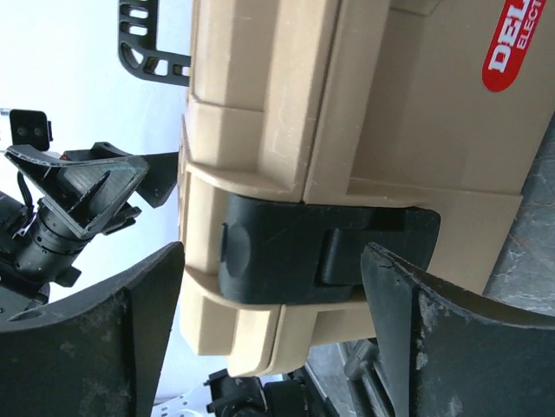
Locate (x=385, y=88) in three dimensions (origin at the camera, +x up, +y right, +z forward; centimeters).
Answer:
(5.6, 5.1, 15.7)

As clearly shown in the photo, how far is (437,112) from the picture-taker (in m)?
0.17

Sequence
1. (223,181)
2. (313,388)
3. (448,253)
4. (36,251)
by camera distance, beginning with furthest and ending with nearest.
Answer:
1. (313,388)
2. (36,251)
3. (448,253)
4. (223,181)

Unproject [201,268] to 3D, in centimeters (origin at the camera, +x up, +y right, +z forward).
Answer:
(-2.9, -3.7, 16.8)

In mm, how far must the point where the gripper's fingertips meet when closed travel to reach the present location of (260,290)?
20

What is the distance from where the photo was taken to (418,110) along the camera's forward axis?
0.17 m

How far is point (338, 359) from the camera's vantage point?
0.45 metres

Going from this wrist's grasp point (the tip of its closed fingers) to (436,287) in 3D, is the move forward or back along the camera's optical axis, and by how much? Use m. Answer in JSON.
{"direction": "back", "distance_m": 0.057}

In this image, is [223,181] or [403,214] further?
[403,214]

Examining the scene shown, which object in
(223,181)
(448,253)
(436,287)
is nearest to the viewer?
(436,287)

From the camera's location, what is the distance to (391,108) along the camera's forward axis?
0.531 ft

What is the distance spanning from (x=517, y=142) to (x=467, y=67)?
2.42 inches

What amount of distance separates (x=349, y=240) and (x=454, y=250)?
0.09 metres

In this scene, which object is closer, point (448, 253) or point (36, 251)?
point (448, 253)

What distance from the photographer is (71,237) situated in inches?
13.30

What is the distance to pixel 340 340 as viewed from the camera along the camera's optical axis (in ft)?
0.63

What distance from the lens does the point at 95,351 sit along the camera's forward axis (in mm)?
77

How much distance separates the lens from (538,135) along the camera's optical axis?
0.20 metres

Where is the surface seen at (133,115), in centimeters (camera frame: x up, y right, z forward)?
(18.0, -27.5, 64.9)

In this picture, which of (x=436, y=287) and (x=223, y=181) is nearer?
(x=436, y=287)

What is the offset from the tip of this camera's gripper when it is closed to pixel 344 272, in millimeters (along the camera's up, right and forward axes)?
(-13, 35, 16)

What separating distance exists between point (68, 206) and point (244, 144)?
0.22 meters

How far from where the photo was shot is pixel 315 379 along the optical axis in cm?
50.8

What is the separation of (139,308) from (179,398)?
45.7 centimetres

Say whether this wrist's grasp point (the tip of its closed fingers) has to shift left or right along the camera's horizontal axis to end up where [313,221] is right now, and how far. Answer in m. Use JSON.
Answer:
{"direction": "right", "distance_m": 0.019}

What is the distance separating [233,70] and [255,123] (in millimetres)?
23

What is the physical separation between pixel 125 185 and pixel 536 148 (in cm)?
29.4
